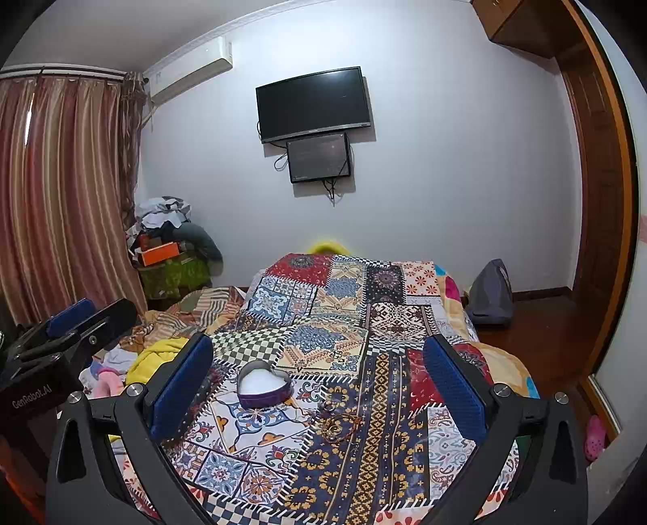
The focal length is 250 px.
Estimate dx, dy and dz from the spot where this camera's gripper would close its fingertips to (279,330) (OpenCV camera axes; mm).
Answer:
(-87, 113, 446)

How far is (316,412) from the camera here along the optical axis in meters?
0.362

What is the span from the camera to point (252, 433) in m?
0.312

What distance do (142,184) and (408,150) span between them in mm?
2270

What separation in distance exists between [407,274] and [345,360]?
519 millimetres

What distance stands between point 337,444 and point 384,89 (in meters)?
1.720

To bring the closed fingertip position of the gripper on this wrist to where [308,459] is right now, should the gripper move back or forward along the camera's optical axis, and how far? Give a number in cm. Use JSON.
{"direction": "forward", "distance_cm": 13.2}

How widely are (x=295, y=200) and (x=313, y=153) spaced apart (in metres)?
0.346

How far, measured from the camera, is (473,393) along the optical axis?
6.6 centimetres

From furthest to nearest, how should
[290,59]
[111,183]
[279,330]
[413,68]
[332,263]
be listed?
[111,183] > [290,59] > [413,68] > [332,263] > [279,330]

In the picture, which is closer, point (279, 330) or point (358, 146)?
point (279, 330)

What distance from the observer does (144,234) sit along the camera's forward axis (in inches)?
60.24

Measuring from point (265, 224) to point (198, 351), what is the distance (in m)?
1.699

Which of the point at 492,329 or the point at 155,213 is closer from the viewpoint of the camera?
the point at 492,329

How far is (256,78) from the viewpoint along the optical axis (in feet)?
4.527

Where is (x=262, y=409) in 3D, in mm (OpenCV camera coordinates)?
(-91, 243, 369)

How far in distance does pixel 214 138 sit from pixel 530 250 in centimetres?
249.1

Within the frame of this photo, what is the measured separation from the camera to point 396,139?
4.408 ft

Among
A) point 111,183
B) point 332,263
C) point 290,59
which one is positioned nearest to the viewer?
point 332,263

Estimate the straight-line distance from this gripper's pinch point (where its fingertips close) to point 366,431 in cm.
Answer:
29.1

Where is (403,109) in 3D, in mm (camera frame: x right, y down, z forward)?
(547, -982, 1264)

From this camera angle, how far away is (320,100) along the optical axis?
4.282 ft

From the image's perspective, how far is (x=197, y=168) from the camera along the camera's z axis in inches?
67.22

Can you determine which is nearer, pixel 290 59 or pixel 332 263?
pixel 332 263

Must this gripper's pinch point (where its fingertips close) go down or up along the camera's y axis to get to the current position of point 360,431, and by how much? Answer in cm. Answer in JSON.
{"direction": "down", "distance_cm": 21.1}

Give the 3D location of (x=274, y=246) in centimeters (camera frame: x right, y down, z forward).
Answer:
(-29.2, -15.0, 177.4)

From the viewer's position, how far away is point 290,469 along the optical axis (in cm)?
25.0
